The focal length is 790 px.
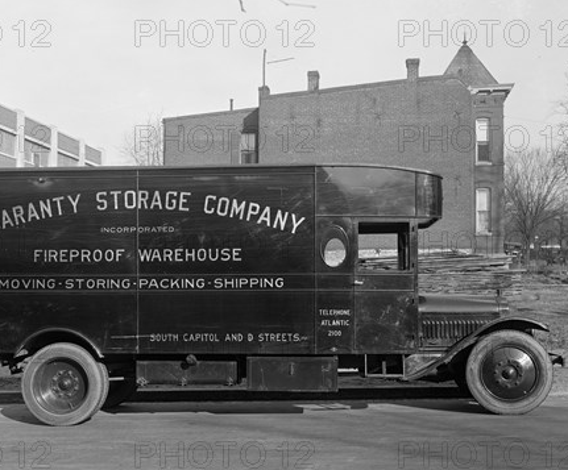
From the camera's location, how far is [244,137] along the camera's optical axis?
44.5m

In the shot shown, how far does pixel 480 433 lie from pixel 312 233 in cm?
291

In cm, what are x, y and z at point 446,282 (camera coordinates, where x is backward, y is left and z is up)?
(-1931, -395, -116)

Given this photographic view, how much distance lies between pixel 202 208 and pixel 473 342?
3713 mm

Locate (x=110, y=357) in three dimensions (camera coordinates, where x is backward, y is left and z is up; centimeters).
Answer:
(-974, 217, -153)

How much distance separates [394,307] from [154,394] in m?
3.94

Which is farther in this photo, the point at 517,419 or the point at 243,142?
the point at 243,142

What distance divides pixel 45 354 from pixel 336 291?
3.58 m

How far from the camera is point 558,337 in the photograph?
15423 millimetres

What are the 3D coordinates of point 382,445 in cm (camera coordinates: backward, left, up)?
(-790, -99, -211)

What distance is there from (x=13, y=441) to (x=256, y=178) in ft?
13.1

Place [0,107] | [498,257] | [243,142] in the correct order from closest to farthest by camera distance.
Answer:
[498,257]
[243,142]
[0,107]

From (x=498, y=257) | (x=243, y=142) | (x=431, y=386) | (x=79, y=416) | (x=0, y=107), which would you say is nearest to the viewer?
(x=79, y=416)

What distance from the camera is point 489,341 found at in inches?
382

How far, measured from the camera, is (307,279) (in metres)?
9.38

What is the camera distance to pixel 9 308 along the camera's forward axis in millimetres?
9451

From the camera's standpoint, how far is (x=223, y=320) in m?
9.41

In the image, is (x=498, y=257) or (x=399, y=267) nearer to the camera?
(x=399, y=267)

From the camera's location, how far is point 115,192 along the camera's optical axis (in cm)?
939

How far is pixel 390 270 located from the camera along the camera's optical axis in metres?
9.50

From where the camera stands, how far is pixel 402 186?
9.45m

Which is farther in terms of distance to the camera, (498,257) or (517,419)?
(498,257)

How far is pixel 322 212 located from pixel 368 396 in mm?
3123
